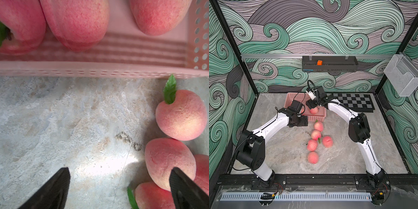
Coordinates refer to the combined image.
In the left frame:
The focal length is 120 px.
right shift needed to reach the peach located at [168, 159]? Write 1 for yes and 0 for no.
1
Tell me the distance from the viewpoint to the peach located at [168, 159]. Answer in a sentence.
The camera sees the peach located at [168, 159] at a depth of 0.166 m.
